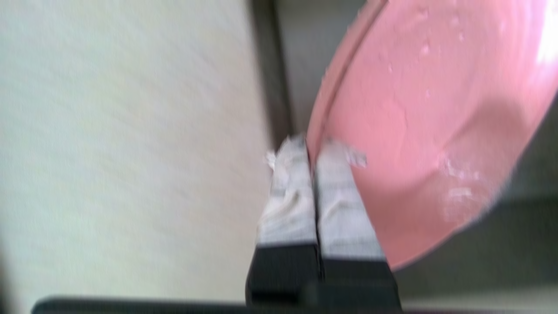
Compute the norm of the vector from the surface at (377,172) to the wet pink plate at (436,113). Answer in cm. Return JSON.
{"answer_cm": 5.0}
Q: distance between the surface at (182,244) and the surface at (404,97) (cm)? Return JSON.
{"answer_cm": 21.2}
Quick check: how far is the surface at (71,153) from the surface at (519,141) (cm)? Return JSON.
{"answer_cm": 35.2}
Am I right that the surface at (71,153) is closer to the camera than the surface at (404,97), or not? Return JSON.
{"answer": false}
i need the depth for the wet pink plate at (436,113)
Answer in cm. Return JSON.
{"answer_cm": 17.1}
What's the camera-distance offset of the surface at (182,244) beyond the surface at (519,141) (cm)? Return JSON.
{"answer_cm": 5.7}
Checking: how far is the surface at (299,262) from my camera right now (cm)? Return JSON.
{"answer_cm": 7.6}
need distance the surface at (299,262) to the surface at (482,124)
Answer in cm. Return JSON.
{"answer_cm": 17.9}
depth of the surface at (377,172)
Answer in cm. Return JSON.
{"answer_cm": 16.9}
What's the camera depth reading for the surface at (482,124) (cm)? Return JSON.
{"answer_cm": 18.8}
